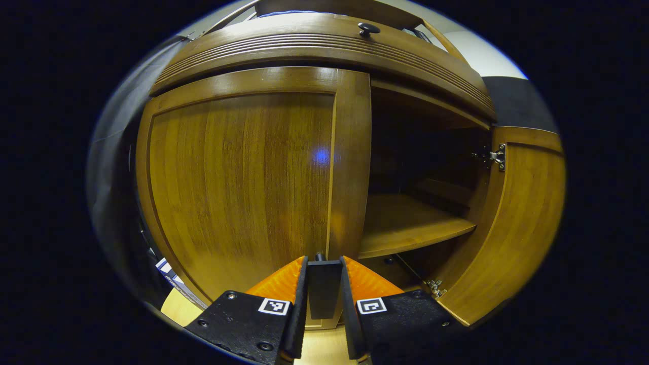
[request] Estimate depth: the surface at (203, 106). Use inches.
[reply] Around 4.0 in
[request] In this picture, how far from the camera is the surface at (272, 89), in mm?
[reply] Around 107 mm
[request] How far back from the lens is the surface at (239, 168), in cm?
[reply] Around 12.2 cm
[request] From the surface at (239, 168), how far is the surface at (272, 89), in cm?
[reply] Around 7.9 cm
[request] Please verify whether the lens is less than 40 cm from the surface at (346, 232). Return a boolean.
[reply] True
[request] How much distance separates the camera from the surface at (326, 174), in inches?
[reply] Around 5.4 in
